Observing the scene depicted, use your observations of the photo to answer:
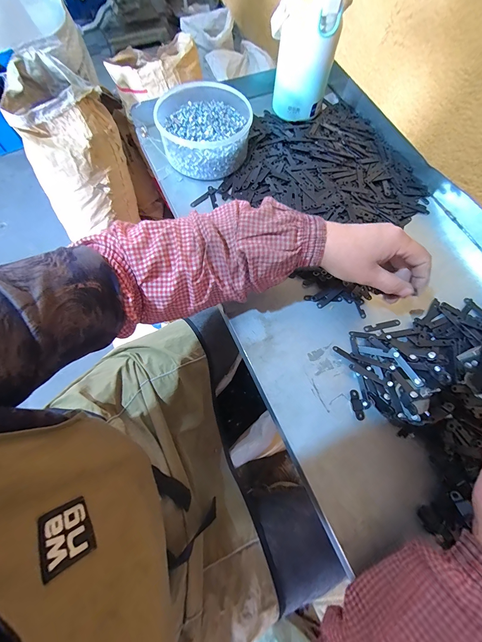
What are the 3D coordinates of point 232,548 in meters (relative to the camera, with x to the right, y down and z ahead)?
(-0.013, 0.356, 0.441)

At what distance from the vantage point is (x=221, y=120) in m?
0.462

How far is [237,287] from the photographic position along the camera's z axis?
303 millimetres

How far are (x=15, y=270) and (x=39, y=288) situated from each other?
26 millimetres

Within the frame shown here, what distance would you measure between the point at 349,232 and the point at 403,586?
0.318 meters

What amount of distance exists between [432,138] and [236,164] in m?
1.169

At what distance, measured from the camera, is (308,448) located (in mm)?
317

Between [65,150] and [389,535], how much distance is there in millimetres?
1259

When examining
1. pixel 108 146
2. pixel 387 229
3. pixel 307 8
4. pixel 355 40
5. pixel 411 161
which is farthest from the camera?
pixel 355 40

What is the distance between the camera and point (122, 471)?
26.1cm

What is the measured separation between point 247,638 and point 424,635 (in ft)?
1.029

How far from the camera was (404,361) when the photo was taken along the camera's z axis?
0.339 meters

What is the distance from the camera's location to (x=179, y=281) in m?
0.288

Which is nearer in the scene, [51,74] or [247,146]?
[247,146]

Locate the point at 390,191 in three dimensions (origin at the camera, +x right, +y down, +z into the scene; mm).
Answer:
(244, -212, 459)

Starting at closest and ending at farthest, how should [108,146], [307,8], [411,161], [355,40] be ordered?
[307,8], [411,161], [108,146], [355,40]

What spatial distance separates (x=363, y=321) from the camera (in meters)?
0.381

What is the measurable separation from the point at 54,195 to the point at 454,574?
4.783 feet

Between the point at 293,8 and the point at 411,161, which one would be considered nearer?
the point at 293,8

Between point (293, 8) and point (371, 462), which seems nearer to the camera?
point (371, 462)

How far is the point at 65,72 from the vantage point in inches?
41.80

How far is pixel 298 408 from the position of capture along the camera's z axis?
0.334m

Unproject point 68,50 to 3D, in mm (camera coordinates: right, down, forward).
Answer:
(-639, -1000, 1039)
